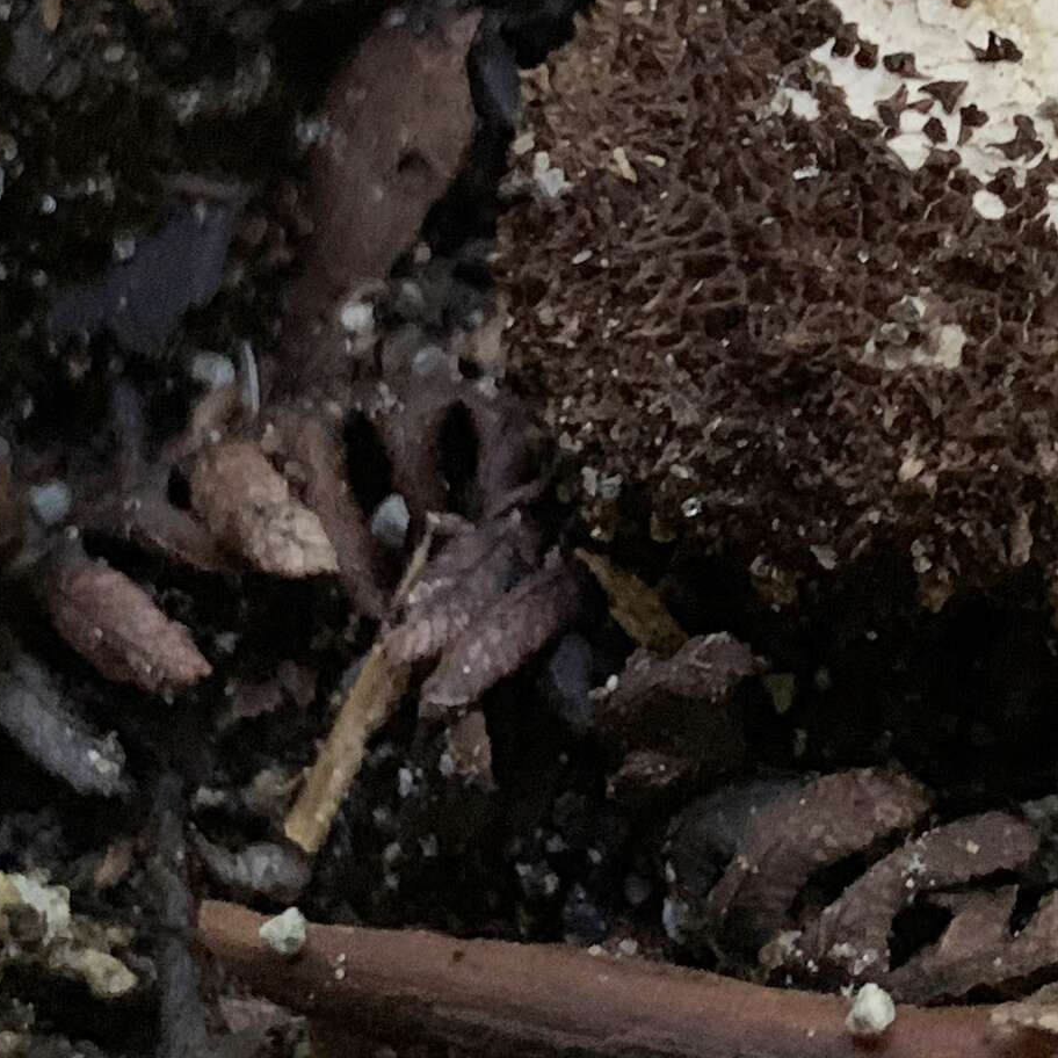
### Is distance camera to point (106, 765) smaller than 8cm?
no

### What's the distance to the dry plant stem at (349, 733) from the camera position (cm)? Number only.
11.2

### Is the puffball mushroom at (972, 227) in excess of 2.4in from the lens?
yes

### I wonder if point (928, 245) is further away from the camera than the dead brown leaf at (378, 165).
no

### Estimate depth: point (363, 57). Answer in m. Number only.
0.127

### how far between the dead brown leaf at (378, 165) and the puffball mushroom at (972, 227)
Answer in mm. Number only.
31

